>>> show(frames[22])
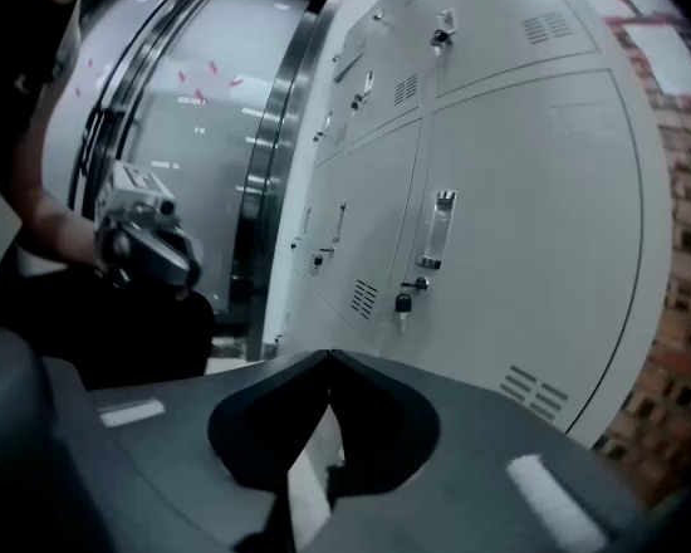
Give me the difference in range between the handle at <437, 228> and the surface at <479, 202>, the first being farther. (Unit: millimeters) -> 51 mm behind.
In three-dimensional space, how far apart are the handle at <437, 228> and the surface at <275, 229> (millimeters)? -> I get 803 mm.
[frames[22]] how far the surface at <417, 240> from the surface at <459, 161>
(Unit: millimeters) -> It comes to 132 mm.
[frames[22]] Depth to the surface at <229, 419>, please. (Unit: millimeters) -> Close to 47 mm.
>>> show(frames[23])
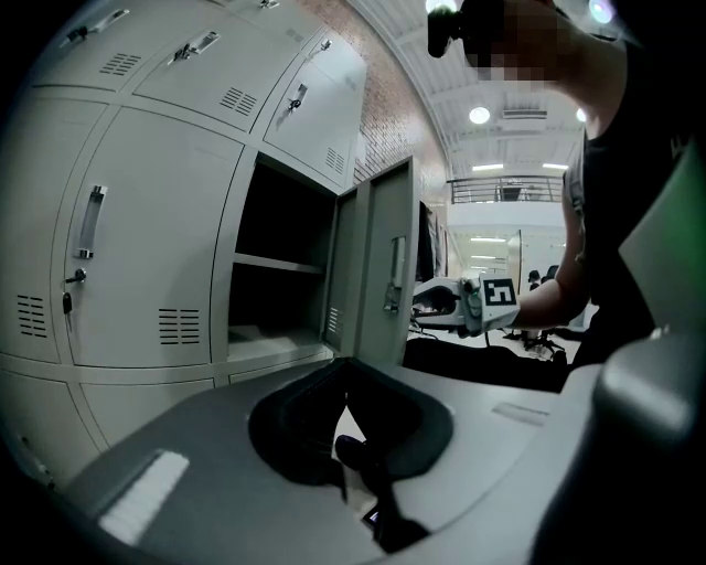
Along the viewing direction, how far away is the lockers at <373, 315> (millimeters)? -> Looks like 289 mm.
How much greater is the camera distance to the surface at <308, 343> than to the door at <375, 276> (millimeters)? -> Looks like 131 mm.
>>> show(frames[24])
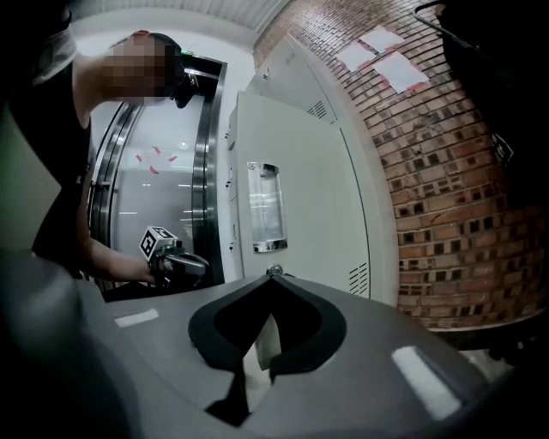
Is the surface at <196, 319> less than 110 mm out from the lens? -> Yes.
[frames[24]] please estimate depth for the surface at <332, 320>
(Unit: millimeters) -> Estimated at 50 mm.
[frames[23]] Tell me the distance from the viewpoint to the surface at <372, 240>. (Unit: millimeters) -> 307 mm from the camera.
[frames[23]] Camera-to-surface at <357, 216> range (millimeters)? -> 334 mm from the camera.
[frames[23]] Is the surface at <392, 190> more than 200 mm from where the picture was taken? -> Yes.
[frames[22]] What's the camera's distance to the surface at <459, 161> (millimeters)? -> The surface at <459, 161> sits about 222 mm away.
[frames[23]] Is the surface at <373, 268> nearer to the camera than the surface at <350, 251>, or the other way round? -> Should be the surface at <373, 268>.
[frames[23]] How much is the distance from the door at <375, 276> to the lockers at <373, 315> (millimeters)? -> ~69 mm
